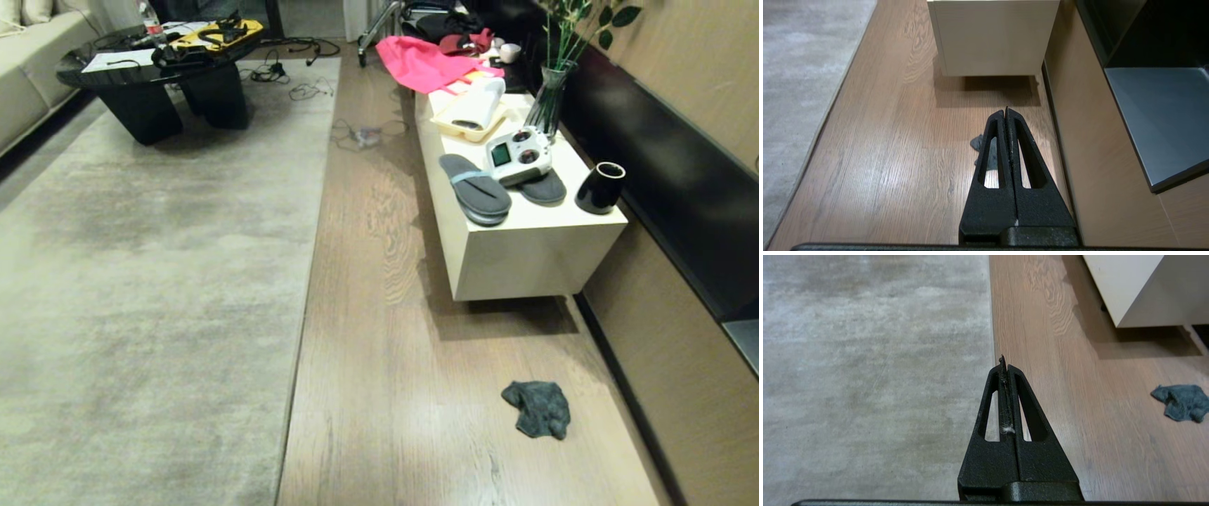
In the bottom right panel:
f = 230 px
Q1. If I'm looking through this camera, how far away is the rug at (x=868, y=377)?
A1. Approx. 87.8 centimeters

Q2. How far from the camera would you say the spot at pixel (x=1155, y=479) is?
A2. Approx. 68.3 centimeters

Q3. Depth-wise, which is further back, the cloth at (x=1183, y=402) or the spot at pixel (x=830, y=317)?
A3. The spot at pixel (x=830, y=317)

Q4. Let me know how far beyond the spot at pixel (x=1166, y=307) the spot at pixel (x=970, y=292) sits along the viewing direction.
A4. Approx. 35.1 centimeters

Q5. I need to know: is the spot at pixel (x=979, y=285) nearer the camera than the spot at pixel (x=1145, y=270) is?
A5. Nope

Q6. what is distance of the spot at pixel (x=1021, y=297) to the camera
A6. Approx. 111.1 centimeters

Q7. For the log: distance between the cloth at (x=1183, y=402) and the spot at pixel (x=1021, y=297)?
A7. Approx. 77.9 centimeters

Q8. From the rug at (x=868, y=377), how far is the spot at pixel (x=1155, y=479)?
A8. Approx. 104.2 centimeters

